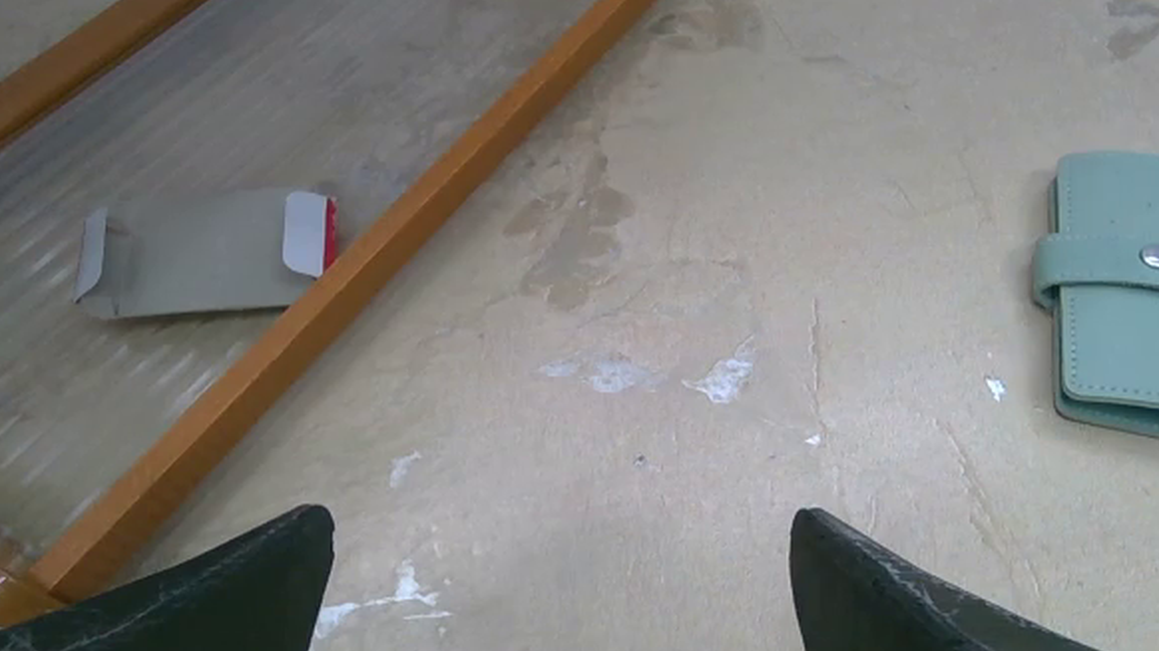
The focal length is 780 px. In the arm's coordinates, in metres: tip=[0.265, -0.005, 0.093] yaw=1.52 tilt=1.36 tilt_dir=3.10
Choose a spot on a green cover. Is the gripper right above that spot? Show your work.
Green cover: at (1140, 341)
Going straight down, the gripper lands at: (585, 632)
Offset right in the picture ≈ 0.173 m
Offset up in the picture ≈ 0.080 m
Picture right, in the arm's axes = (cos(yaw), sin(yaw)) = (cos(1.52), sin(1.52)) = (0.051, 0.999)
Picture up, in the arm's axes = (-sin(yaw), cos(yaw)) = (-0.999, 0.051)
Move = offset right · picture right + offset up · picture up = 0.173 · (0.051, 0.999) + 0.080 · (-0.999, 0.051) = (-0.071, 0.177) m
Target = tip + move = (0.265, -0.005) + (-0.071, 0.177) = (0.194, 0.172) m
Length of the move = √((-0.071)² + 0.177²) = 0.191 m
Lined up (within 0.02 m)? 0.191 ≥ 0.02, so no
